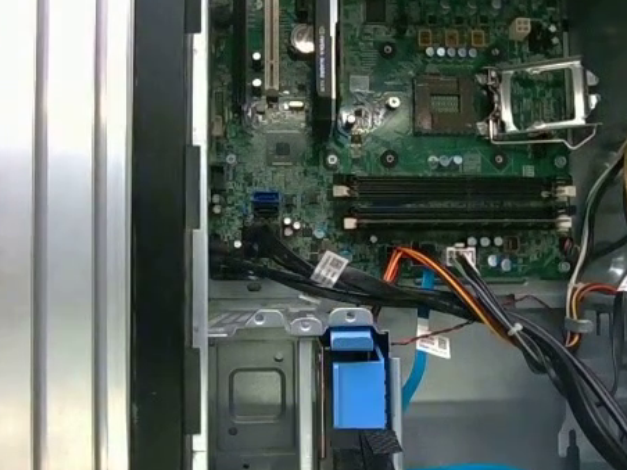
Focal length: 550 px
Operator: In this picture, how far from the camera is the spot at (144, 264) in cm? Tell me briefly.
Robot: Maybe 20.0cm.
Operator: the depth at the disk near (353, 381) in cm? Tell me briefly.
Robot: Depth: 21.8cm.
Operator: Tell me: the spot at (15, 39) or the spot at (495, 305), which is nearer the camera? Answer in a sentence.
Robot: The nearer one is the spot at (495, 305).
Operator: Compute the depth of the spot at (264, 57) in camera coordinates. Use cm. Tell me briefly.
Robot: 36.4cm or so.
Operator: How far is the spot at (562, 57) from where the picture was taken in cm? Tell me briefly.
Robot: Looks like 37.7cm.
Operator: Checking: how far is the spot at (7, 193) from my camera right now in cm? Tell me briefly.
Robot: Roughly 37.5cm.
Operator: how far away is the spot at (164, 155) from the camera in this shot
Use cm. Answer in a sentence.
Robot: I'd say 20.4cm.
